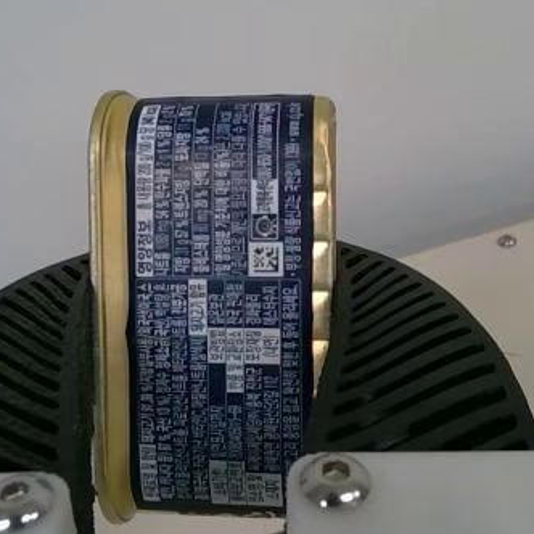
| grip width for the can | 42 mm. |
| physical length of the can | 77 mm. |
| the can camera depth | 113 mm. |
